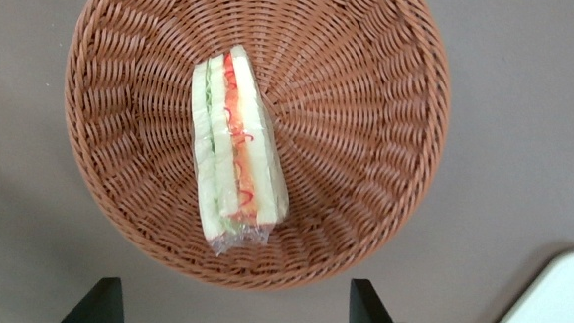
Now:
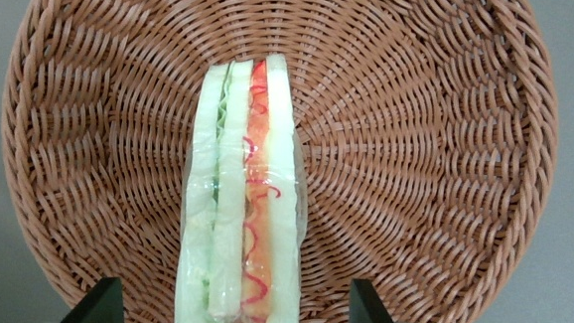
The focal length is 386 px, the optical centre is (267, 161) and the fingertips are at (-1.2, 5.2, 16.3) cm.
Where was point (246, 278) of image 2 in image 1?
[240, 192]
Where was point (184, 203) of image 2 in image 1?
[194, 158]
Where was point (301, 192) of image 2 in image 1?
[268, 134]
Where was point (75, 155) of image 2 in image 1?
[120, 150]
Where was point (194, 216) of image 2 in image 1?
[201, 163]
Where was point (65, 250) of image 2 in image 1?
[129, 214]
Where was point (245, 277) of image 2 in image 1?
[239, 192]
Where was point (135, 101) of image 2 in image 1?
[151, 103]
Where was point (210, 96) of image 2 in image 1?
[198, 86]
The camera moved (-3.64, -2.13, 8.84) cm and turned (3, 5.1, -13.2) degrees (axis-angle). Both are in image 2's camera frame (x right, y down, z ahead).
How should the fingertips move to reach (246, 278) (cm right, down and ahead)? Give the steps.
In image 1: (240, 192)
Lens distortion: small
Without the rotation = (240, 192) rotated by (-3, -5.1, 13.2) degrees = (196, 202)
Shift in y = 202 - 278 = -76 px
Pixels from centre = 202 - 161 = 41 px
Depth = (focal length * move down - pixels from centre * move ahead) / shift = (386 * (-2.13) - 41 * 8.84) / (-76) = (-822.18 - 362.44) / (-76) = -1184.62 / (-76) = 15.6 cm
Right of the camera = (x - centre x) * depth / focal length = (246 - 267) * 15.6 / 386 = -0.8 cm
Down from the camera = (y - centre y) * depth / focal length = (278 - 161) * 15.6 / 386 = 4.7 cm
From the fingertips = (right, down, depth) - fingertips = (-0.8, 4.7, 15.6) - (-1.2, 5.2, 16.3) = (0.4, -0.5, -0.7) cm
Would the fingertips close on that exact spot? yes
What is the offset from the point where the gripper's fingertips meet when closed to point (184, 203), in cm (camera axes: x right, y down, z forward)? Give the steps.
In image 1: (194, 158)
Lens distortion: small
Without the rotation = (194, 158) rotated by (-3, -5.1, 13.2) degrees = (158, 157)
Shift in y = 157 - 203 = -46 px
Pixels from centre = 157 - 161 = -4 px
Depth = (focal length * move down - pixels from centre * move ahead) / shift = (386 * (-2.13) - (-4) * 8.84) / (-46) = (-822.18 - (-35.36)) / (-46) = -786.82 / (-46) = 17.1 cm
Right of the camera = (x - centre x) * depth / focal length = (184 - 267) * 17.1 / 386 = -3.7 cm
Down from the camera = (y - centre y) * depth / focal length = (203 - 161) * 17.1 / 386 = 1.9 cm
From the fingertips = (right, down, depth) - fingertips = (-3.7, 1.9, 17.1) - (-1.2, 5.2, 16.3) = (-2.5, -3.3, 0.8) cm
Would the fingertips close on that exact spot? no
